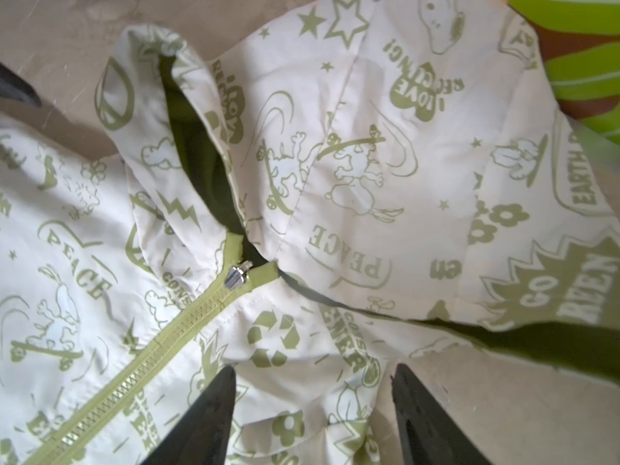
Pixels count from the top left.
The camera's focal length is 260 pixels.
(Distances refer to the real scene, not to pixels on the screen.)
the spot at pixel <226, 289> → the spot at pixel <285, 42> length: 5in
lens-to-spot at pixel <265, 104> distance: 6in
the spot at pixel <336, 64> z distance from camera: 6in
the spot at pixel <221, 258> observed depth: 6in
